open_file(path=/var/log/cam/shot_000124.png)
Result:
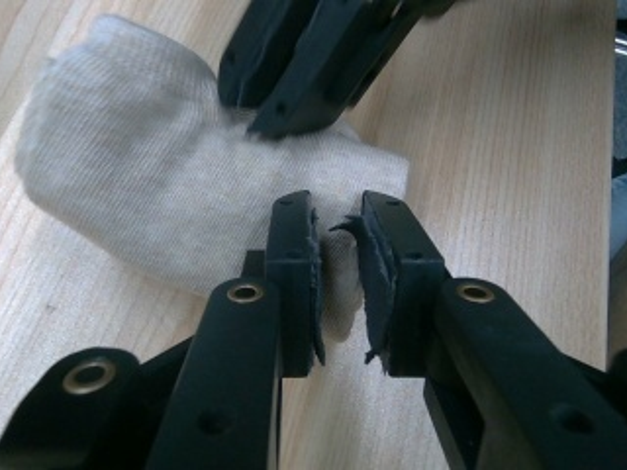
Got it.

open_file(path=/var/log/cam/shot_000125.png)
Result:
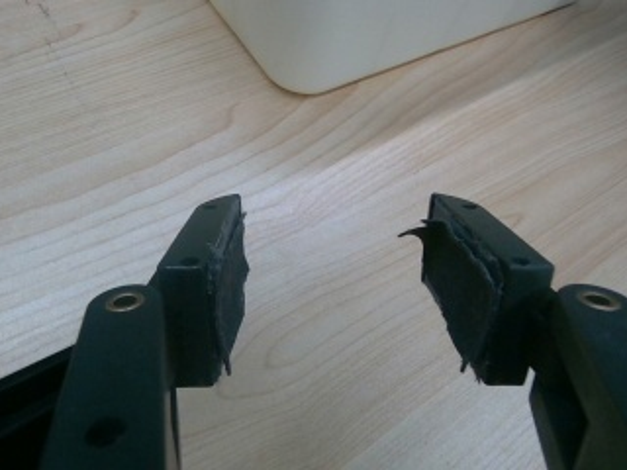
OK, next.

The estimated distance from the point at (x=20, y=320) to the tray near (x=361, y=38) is 20.3 cm.
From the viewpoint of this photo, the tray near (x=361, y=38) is 22.0 cm away.
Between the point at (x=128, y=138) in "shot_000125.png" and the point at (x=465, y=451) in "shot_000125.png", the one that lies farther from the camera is the point at (x=128, y=138) in "shot_000125.png".
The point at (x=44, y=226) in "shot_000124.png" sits 12.3 cm from the camera.
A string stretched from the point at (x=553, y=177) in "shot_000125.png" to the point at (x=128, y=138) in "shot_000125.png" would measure 23.3 cm.
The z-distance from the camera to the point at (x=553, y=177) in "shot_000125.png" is 24.3 cm.
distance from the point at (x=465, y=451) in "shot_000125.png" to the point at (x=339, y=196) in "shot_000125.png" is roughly 12.3 cm
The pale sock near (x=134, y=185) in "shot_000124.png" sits 8.2 cm from the camera.
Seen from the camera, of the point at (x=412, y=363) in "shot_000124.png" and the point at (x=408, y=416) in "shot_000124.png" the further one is the point at (x=408, y=416) in "shot_000124.png".
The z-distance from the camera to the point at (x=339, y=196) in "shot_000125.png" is 21.4 cm.
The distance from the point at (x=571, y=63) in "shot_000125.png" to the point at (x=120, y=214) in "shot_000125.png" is 30.8 cm.
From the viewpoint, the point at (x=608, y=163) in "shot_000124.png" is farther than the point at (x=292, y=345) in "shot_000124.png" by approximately 7.5 cm.
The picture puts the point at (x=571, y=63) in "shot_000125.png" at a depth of 29.7 cm.
